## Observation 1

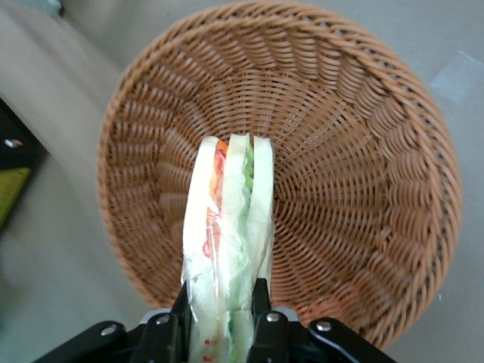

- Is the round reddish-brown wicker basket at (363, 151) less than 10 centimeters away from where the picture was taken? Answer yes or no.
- No.
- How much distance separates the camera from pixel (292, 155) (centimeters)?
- 25.4 centimeters.
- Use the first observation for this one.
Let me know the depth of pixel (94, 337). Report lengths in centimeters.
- 10.2 centimeters.
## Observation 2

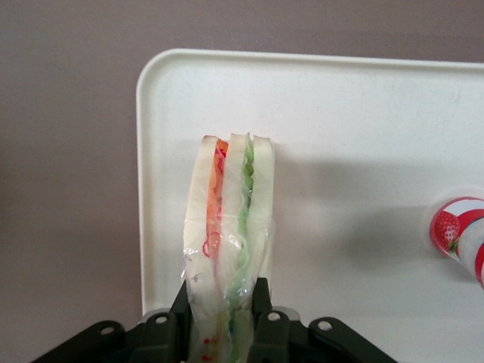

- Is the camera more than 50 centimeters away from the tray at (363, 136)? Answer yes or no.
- No.
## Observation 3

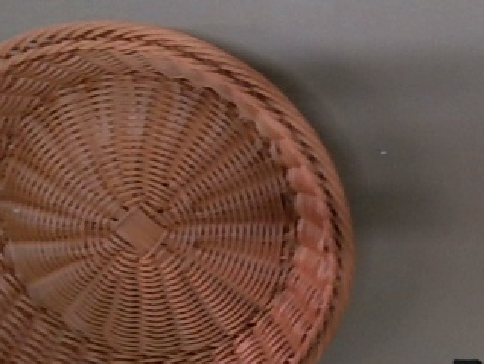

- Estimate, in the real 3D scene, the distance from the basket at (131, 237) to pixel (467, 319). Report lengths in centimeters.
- 26.1 centimeters.
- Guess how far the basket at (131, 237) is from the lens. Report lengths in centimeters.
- 44.0 centimeters.
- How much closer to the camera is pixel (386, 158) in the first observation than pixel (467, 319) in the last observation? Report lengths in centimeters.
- 21.4 centimeters.
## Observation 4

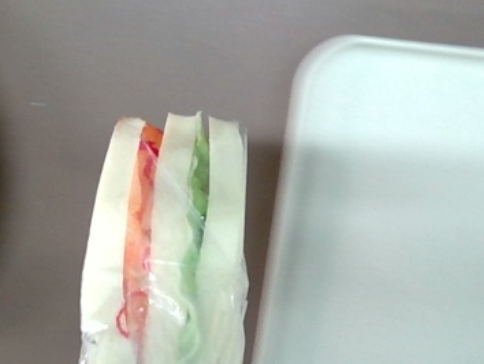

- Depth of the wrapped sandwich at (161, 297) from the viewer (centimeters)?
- 14.7 centimeters.
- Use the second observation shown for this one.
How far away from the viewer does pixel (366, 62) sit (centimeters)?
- 20.1 centimeters.
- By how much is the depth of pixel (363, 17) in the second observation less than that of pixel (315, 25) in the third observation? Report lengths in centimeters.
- 18.8 centimeters.
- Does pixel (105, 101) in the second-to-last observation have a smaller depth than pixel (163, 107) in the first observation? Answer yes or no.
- No.
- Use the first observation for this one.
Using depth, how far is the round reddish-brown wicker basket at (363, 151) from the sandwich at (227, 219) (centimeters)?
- 13.8 centimeters.
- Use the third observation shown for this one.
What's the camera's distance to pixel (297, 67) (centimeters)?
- 40.1 centimeters.
